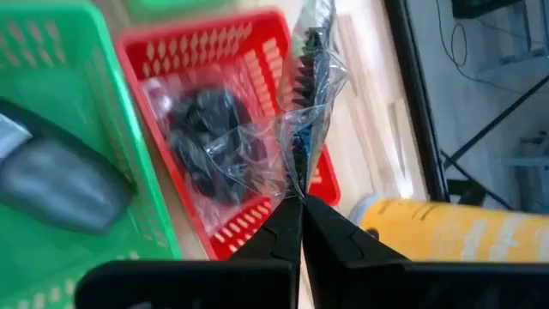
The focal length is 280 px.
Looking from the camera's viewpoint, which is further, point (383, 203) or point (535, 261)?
point (383, 203)

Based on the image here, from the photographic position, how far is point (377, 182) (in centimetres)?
34.2

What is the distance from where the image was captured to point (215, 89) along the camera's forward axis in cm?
20.6

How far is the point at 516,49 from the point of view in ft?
8.159

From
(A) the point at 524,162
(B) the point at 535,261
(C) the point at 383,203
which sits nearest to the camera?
(B) the point at 535,261

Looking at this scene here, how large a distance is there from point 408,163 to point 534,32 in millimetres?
3044

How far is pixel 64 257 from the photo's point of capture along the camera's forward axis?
0.167 metres

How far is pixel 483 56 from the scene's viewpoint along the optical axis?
238.8 cm

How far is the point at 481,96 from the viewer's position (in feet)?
7.799

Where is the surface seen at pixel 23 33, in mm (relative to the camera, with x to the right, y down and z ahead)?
(-120, -59, 131)

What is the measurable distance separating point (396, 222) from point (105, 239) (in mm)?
244

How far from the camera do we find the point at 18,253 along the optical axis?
6.19 inches

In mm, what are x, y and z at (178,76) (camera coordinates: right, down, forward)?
(-72, -60, 208)

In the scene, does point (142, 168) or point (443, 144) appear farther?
point (443, 144)

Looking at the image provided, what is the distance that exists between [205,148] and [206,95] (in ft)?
0.127

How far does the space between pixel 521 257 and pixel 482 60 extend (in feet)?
9.457

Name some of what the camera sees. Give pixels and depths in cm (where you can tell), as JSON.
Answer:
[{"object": "clear wrap", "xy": [296, 184]}, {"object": "wrapped disc", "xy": [302, 103], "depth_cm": 10.5}]

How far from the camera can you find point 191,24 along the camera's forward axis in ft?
0.524
